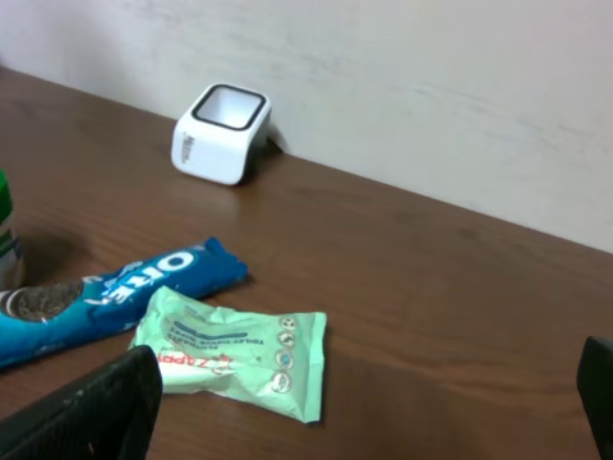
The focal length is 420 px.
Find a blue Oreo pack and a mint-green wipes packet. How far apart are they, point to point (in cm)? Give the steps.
Blue Oreo pack: pixel (30, 321), depth ≈ 24.6 cm
Mint-green wipes packet: pixel (245, 357), depth ≈ 25.8 cm
Difference across the image ≈ 12.9 cm
Depth difference = 25.8 − 24.6 = 1.2 cm
Distance = √(difference across the image² + depth difference²) = √(12.9² + 1.2²) = 13.0 cm
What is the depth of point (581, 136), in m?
0.54
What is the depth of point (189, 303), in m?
0.29
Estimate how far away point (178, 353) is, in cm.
24.8
